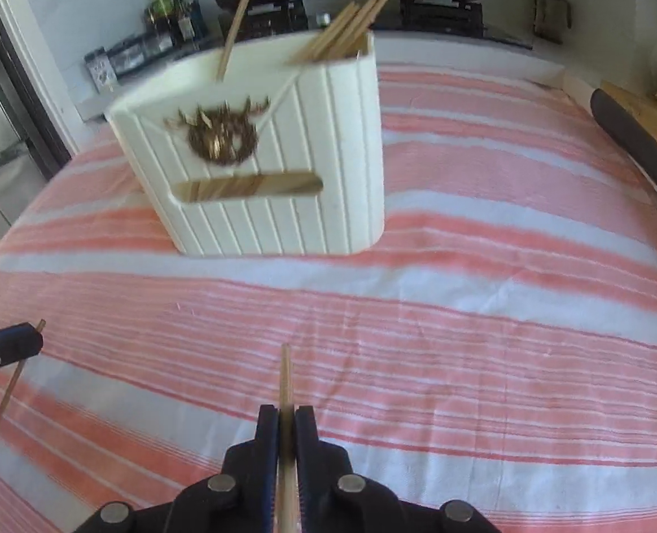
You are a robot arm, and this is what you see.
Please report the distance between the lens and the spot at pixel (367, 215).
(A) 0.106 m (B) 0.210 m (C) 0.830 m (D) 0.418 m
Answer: B
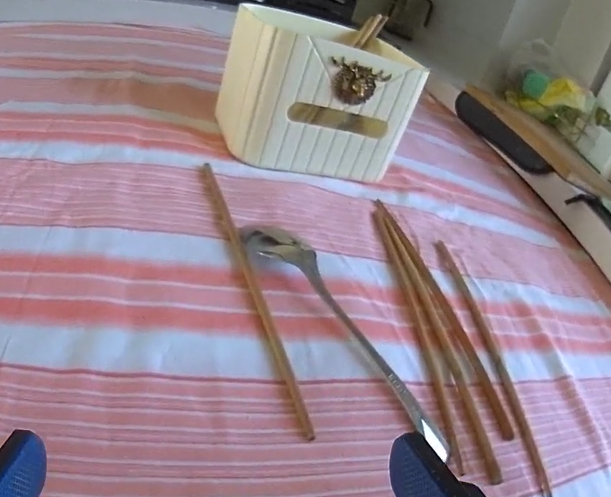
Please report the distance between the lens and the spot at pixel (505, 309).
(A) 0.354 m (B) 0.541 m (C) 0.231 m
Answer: A
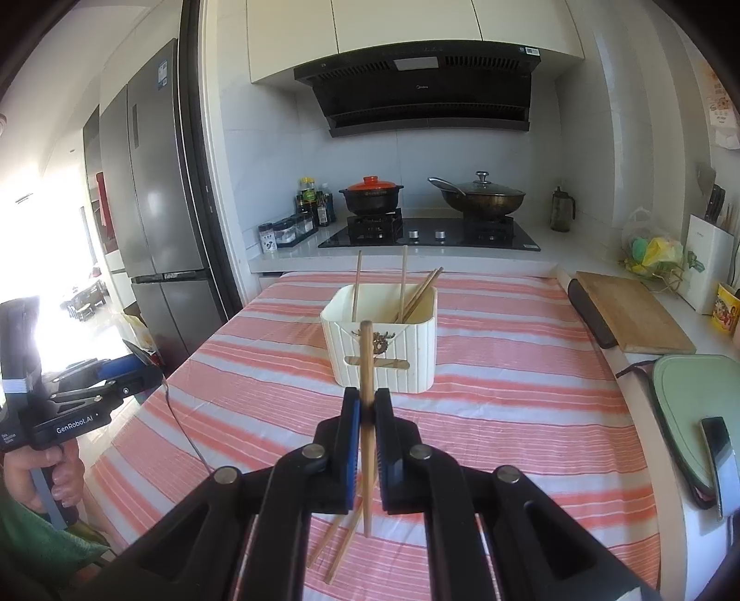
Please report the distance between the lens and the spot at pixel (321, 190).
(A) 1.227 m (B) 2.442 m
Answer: A
